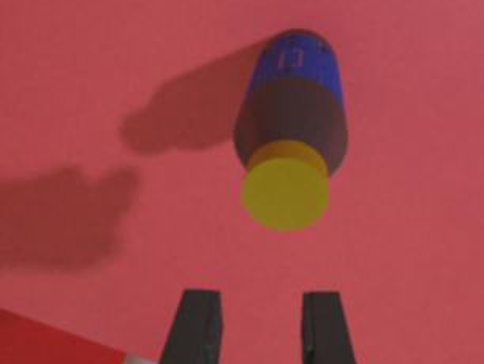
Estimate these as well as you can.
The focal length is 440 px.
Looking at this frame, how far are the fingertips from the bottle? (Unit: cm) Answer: About 6.4 centimeters.
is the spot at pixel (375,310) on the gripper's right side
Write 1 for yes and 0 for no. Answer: 1
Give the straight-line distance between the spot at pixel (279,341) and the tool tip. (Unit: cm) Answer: About 28.6 centimeters.
